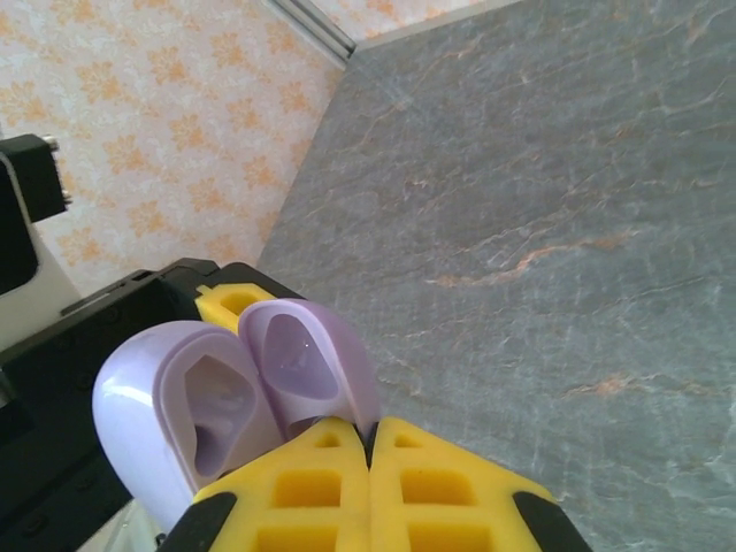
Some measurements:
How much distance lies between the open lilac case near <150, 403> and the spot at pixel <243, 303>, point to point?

8.2 centimetres

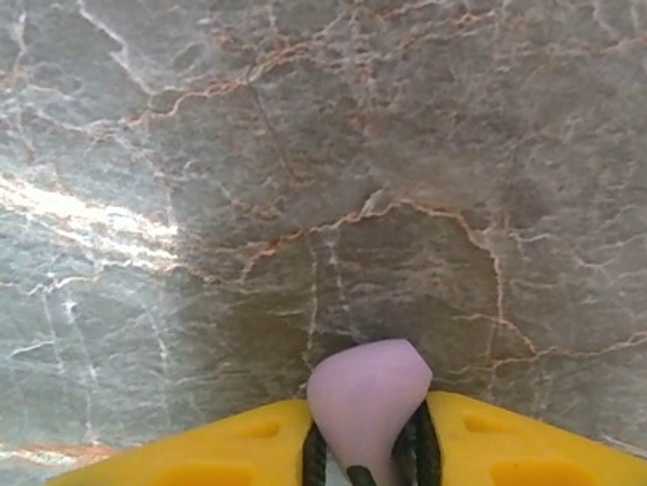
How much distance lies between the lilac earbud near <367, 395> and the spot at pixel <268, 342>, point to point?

1.6 centimetres

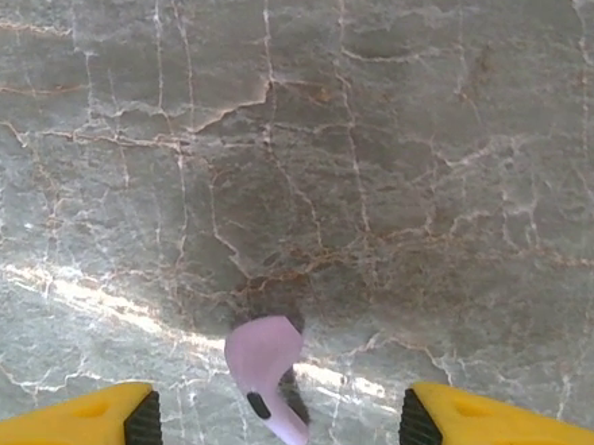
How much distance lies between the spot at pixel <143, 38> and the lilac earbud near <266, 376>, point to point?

7.2 centimetres

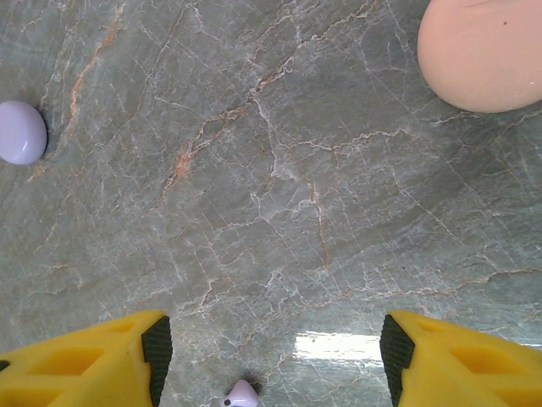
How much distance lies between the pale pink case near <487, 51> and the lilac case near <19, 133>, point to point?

29.9 centimetres

